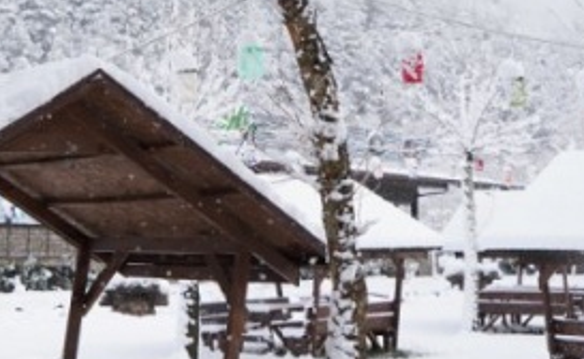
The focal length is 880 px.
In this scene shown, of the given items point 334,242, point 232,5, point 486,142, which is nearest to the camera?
point 334,242

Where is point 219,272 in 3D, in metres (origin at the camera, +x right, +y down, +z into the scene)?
(-0.57, 0.73, 6.84)

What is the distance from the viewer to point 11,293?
92.0 ft

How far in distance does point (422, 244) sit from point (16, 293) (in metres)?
15.6

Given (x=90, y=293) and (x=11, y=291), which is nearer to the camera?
(x=90, y=293)

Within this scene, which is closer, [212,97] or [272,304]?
[272,304]

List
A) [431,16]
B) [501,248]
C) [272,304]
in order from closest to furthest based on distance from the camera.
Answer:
[431,16] → [501,248] → [272,304]

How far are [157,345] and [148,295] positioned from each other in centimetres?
790

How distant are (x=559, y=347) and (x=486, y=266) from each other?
23732 mm

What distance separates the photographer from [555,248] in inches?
544

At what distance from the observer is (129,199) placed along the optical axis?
6.96m

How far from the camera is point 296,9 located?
19.6 ft

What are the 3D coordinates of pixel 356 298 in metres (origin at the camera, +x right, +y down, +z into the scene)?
(0.43, 0.80, 5.91)

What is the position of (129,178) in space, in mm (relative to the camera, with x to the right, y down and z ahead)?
(-1219, -7, 6534)

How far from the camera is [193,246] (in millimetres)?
6935

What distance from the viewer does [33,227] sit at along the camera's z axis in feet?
102

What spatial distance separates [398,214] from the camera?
19432 mm

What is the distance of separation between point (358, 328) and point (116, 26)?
161ft

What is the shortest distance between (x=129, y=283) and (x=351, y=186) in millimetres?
21652

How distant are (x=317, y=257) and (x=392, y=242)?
35.3 ft

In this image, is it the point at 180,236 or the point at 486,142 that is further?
the point at 486,142

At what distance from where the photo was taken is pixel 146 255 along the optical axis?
7.91 metres

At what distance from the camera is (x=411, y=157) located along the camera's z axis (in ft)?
114
